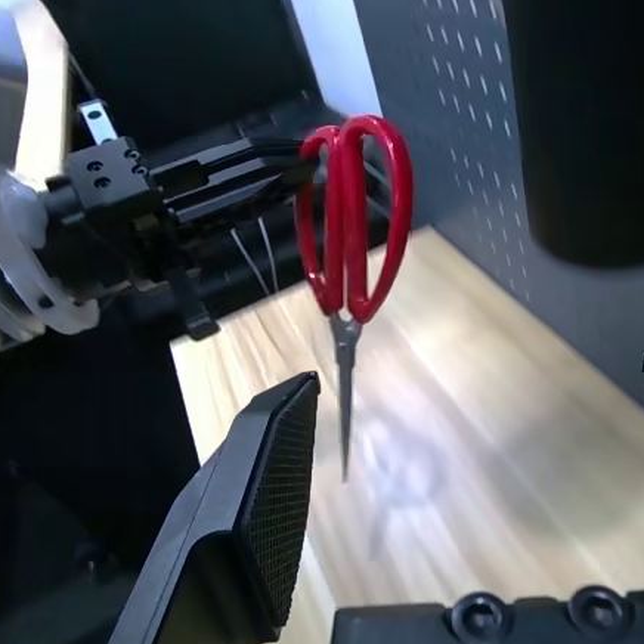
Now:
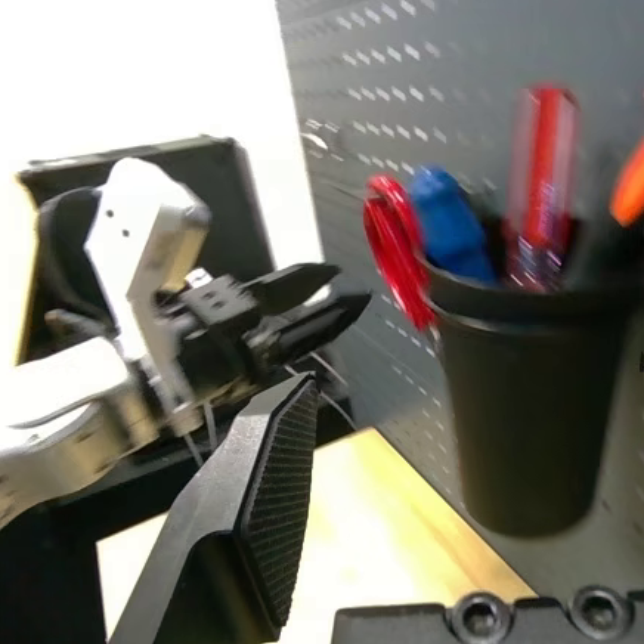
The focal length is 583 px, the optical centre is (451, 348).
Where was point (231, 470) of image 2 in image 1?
on the gripper
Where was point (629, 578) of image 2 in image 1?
out of view
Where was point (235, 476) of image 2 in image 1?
on the gripper
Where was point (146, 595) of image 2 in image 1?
on the gripper
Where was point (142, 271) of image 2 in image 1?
out of view
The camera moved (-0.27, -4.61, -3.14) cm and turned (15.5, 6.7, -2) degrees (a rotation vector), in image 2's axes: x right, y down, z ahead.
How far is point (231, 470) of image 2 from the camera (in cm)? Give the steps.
Match in image 1: it moves with the camera, so can't triangulate
Depth: about 9.1 cm
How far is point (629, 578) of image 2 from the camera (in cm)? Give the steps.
Match in image 1: out of view, so can't triangulate
Depth: about 32.3 cm
